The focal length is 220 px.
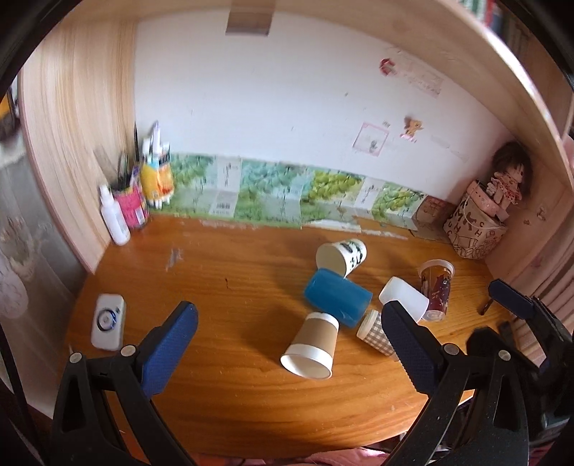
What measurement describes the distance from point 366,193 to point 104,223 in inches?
24.91

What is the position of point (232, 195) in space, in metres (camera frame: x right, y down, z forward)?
(-0.138, -0.110, 0.530)

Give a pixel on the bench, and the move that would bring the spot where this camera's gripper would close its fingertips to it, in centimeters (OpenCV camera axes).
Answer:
(222, 402), offset (-8.8, 18.7, 10.0)

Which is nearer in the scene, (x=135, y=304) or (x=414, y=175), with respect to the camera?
(x=135, y=304)

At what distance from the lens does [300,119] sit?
0.415 meters

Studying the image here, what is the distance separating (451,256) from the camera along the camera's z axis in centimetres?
54.7

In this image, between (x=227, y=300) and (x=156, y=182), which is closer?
(x=227, y=300)

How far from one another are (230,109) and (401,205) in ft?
1.719

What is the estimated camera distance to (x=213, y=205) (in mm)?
495

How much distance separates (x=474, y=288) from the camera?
18.55 inches

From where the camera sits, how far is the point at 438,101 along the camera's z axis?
0.352 meters

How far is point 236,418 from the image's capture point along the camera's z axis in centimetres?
21.8

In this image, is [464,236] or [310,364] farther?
[464,236]

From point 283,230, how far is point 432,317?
37.3 cm

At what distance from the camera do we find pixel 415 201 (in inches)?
22.64

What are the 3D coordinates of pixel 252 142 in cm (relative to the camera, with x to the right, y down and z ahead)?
(-7.8, -21.3, 45.0)

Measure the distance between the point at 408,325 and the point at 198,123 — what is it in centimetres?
49.9

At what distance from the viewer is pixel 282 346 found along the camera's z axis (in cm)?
30.8
